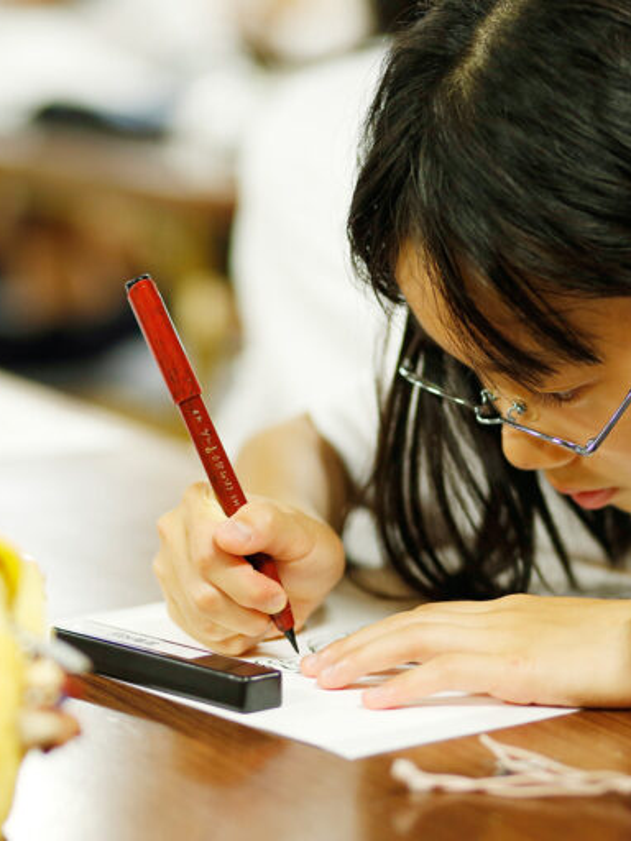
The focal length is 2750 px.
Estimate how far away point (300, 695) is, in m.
1.000
